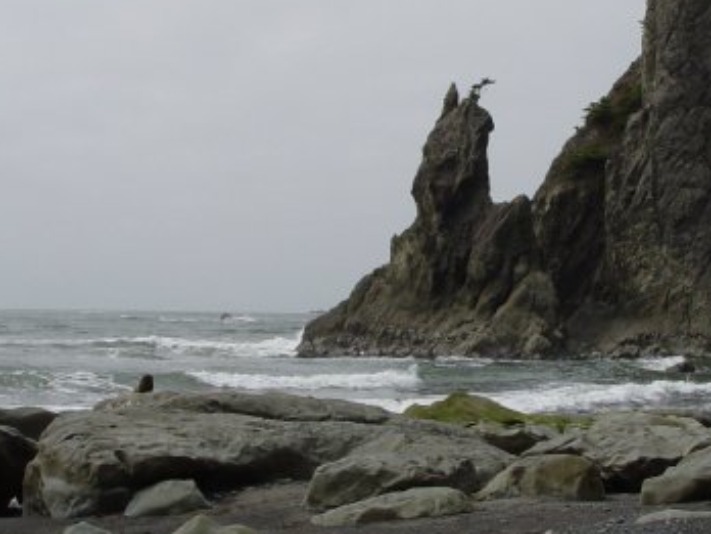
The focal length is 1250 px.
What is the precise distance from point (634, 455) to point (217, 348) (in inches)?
1977

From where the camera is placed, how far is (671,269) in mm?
54198

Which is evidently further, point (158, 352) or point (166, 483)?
point (158, 352)

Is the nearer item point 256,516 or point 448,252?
point 256,516

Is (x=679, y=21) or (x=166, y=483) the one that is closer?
(x=166, y=483)

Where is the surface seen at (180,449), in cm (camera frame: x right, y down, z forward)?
(-143, 150, 1066)

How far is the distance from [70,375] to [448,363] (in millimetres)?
18374

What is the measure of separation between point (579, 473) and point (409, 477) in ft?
4.39

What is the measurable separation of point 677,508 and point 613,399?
60.1 ft

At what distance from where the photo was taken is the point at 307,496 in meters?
9.71

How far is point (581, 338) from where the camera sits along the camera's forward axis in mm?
55679

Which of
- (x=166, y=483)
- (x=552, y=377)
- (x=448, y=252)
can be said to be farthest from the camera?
(x=448, y=252)

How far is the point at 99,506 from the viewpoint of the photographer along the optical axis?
1012 cm

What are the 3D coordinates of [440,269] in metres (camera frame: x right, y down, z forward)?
(3.99, 0.10, 58.57)

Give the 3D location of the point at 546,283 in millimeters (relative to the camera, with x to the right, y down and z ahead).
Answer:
(8575, 748, 55568)

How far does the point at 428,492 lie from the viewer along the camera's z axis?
8837 millimetres

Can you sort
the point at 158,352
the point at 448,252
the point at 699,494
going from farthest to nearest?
1. the point at 448,252
2. the point at 158,352
3. the point at 699,494

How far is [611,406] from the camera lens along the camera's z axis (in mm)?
25118

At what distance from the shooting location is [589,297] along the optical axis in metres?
57.9

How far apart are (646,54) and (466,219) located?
11609 mm

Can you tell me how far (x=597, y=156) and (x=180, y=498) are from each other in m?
52.3

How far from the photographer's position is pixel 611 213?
57.5 meters

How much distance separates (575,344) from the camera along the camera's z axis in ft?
180
